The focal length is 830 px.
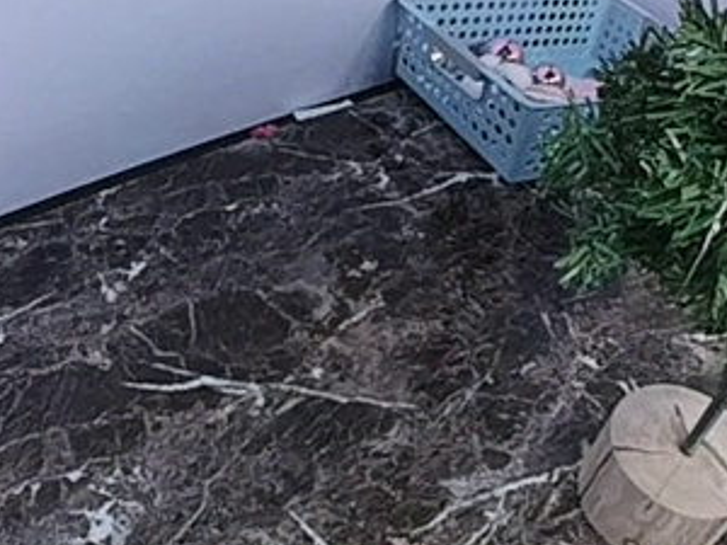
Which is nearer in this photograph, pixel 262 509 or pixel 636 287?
pixel 262 509

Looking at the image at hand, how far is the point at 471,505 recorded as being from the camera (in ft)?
1.436

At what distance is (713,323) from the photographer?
0.909ft

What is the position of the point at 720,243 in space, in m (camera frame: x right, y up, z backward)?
(0.122, 0.009, -0.267)

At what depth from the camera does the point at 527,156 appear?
26.24 inches

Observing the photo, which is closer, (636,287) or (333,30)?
(636,287)

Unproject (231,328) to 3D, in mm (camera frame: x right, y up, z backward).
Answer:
(-81, -34, -508)

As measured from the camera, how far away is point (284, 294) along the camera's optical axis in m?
0.540

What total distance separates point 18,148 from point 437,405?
342 mm

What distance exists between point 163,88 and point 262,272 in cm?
18.3

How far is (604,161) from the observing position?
1.147ft

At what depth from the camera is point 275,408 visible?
46.7 cm

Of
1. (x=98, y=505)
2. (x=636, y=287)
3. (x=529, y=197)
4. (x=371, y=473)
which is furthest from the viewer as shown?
(x=529, y=197)

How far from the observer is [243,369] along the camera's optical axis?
484 millimetres

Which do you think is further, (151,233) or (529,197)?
(529,197)

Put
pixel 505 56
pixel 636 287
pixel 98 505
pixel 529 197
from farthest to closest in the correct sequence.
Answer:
pixel 505 56 → pixel 529 197 → pixel 636 287 → pixel 98 505

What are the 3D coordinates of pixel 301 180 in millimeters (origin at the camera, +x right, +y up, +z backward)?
(-48, 71, -639)

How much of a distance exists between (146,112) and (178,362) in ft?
0.784

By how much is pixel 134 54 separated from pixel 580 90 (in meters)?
0.456

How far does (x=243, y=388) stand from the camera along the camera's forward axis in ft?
1.555

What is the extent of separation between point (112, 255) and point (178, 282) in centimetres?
5.0

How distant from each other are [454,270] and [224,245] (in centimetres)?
16.2

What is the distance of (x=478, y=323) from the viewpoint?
548 mm
